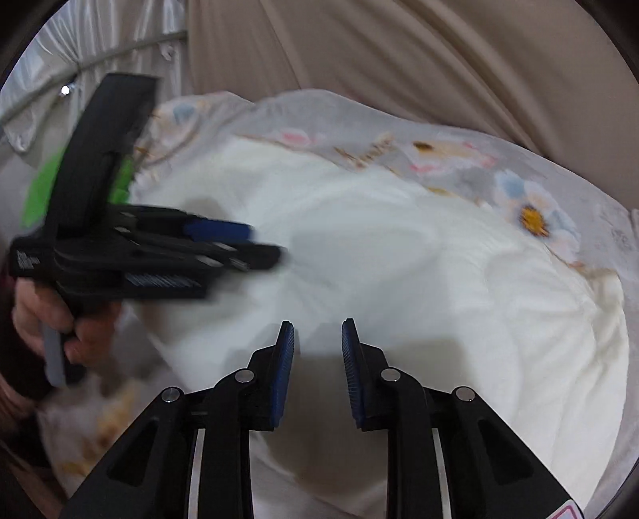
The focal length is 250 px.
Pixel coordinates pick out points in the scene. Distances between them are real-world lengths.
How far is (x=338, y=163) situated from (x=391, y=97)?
25.8 centimetres

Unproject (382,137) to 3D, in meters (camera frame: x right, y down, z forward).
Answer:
(0.124, -0.264, 0.443)

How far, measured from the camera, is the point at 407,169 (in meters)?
0.344

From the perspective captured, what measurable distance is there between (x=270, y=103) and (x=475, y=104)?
1.647 feet

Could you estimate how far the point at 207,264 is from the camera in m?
0.103

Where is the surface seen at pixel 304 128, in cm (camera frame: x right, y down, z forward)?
(-3.6, -30.5, 48.1)

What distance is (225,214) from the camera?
210 mm

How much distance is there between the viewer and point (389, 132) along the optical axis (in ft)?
1.473

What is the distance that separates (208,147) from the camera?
525mm

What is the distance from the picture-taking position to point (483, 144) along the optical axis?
1.159 feet

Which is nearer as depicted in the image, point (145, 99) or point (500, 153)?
point (145, 99)

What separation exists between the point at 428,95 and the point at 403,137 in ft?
0.410

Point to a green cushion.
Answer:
(36, 196)

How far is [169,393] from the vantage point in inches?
2.51

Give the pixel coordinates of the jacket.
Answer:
(399,260)

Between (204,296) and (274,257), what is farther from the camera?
(274,257)

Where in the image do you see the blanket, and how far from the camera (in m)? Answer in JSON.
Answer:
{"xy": [320, 112], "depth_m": 0.491}

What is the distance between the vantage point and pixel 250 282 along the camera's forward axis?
152 millimetres

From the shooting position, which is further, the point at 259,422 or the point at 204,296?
the point at 204,296

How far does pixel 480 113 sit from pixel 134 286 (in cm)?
58.2
